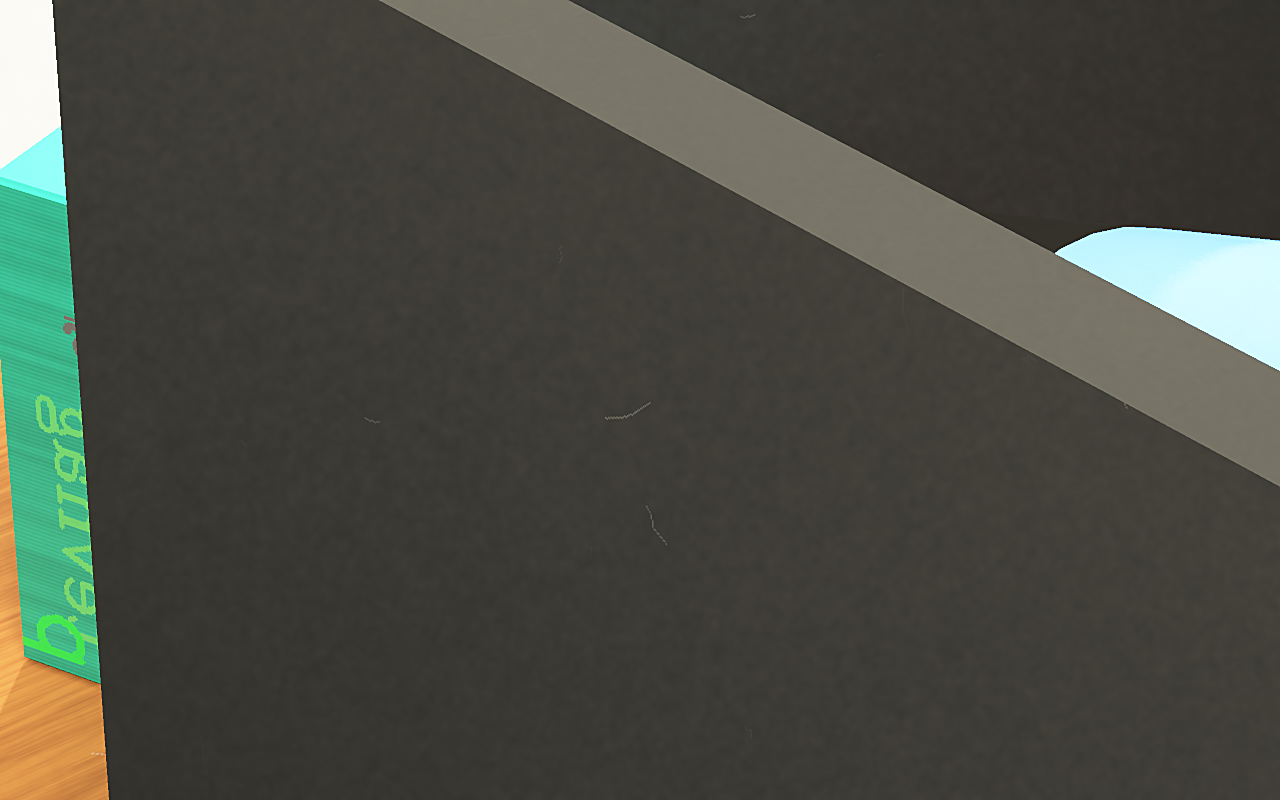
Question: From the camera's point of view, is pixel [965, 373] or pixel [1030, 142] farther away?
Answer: pixel [1030, 142]

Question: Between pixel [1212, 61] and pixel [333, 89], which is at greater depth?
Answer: pixel [1212, 61]

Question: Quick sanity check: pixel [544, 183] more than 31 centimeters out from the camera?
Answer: yes

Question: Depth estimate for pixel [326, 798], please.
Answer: 54.2 centimeters

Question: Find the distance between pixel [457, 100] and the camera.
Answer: 47.6 centimeters

